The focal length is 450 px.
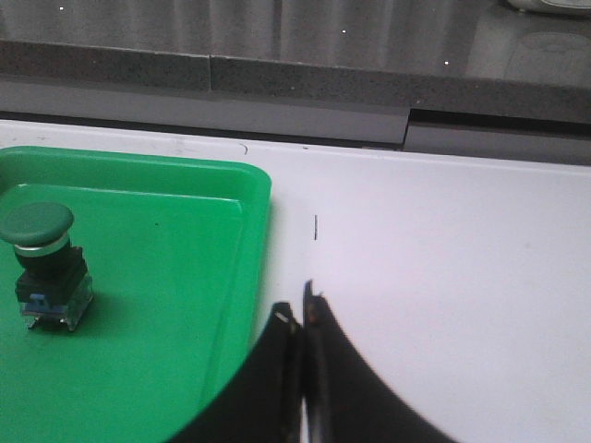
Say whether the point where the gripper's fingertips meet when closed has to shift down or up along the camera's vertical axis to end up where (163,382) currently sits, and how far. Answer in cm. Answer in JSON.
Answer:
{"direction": "down", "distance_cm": 6.6}

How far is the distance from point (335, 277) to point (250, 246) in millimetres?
71

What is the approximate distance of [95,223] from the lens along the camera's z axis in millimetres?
380

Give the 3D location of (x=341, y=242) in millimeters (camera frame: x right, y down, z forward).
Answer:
(41, 27, 387)

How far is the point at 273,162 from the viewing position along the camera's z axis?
1.635 feet

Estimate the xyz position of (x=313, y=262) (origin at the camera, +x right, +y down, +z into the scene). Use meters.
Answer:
(0.016, 0.041, 0.361)

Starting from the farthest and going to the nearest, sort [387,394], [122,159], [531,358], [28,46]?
1. [28,46]
2. [122,159]
3. [531,358]
4. [387,394]

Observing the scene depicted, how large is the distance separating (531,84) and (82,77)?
0.484 metres

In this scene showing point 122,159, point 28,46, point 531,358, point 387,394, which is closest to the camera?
point 387,394

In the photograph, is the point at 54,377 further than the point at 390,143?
No

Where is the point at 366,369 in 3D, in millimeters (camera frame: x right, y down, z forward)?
(13, 28, 81)

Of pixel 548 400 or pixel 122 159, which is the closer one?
pixel 548 400

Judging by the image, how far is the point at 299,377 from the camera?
0.093 metres

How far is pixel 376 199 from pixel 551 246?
0.158 meters

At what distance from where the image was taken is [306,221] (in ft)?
1.342

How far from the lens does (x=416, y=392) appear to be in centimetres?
26.9

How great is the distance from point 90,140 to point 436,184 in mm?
382

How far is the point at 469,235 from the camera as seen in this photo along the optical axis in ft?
1.336

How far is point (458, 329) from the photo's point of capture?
1.023 ft

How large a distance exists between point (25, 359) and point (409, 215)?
0.321 m

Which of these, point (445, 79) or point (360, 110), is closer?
point (445, 79)

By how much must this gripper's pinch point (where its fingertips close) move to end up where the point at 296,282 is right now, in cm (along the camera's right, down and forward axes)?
(0.0, 2.2, 22.3)

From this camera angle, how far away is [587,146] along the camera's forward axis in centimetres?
53.2

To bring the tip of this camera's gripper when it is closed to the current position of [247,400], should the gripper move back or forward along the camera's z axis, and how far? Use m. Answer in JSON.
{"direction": "back", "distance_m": 0.045}

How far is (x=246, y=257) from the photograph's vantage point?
0.316 meters

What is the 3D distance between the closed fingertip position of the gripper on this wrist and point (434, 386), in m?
0.191

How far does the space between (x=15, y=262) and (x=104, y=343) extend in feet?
0.370
